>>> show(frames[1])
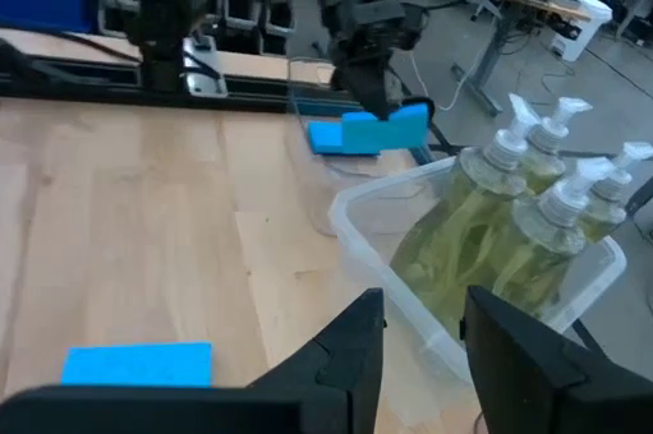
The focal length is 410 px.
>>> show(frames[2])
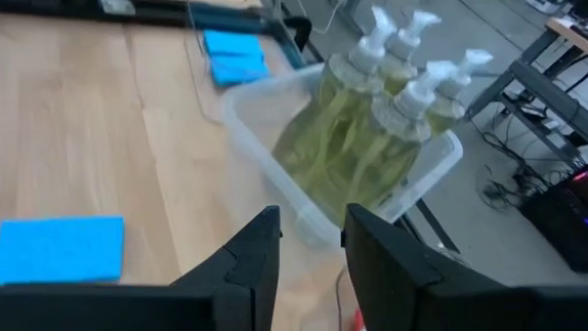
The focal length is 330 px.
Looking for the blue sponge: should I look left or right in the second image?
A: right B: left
B
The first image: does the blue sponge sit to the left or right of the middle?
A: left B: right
A
